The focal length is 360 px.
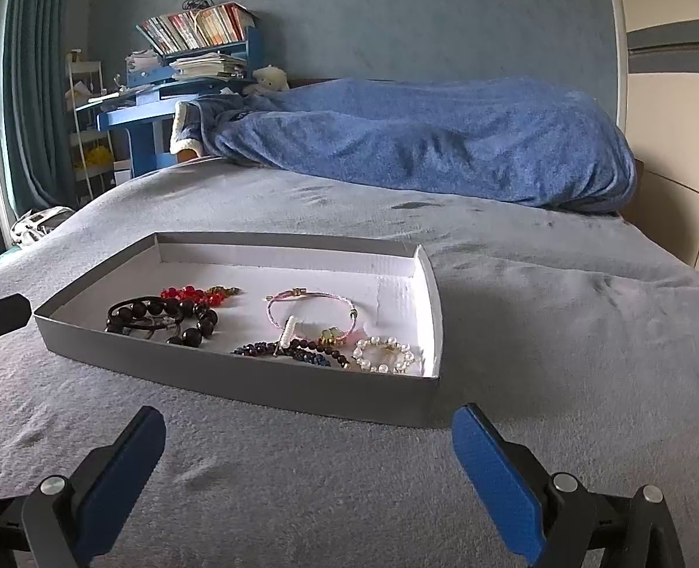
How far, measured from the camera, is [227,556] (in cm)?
10.9

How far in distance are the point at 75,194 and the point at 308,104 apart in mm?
1538

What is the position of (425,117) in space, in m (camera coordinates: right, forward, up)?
(0.240, 0.991, 0.506)

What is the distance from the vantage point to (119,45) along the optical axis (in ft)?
4.880

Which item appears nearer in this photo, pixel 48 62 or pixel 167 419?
pixel 167 419

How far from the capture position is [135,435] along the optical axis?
0.077 metres

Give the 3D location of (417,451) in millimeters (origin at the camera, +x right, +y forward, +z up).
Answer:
(38, 171, -86)

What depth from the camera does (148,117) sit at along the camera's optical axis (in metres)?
1.344

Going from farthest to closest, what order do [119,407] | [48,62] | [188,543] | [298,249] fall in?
[48,62]
[298,249]
[119,407]
[188,543]

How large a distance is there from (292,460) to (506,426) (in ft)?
0.408

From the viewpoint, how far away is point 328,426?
0.600ft

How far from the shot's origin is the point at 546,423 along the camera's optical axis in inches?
7.31

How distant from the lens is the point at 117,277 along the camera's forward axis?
0.302 meters

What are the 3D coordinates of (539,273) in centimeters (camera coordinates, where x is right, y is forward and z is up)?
(24.0, 40.6, 1.7)

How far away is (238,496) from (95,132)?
239.3cm

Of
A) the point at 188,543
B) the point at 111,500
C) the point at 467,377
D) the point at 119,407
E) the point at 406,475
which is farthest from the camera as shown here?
the point at 467,377

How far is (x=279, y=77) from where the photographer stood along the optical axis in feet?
4.934

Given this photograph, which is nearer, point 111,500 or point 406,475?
point 111,500

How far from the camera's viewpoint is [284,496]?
0.461 ft

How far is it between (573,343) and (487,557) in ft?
0.704

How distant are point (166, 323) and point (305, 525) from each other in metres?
0.197

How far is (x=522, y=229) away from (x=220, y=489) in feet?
2.032
